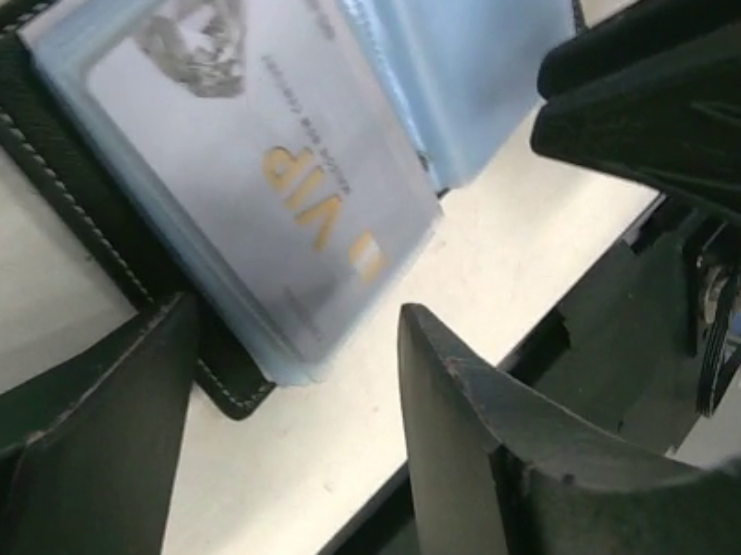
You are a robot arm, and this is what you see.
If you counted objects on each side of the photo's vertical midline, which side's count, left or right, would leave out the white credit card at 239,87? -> Right.
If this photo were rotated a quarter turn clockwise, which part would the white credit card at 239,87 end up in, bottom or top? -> Top.
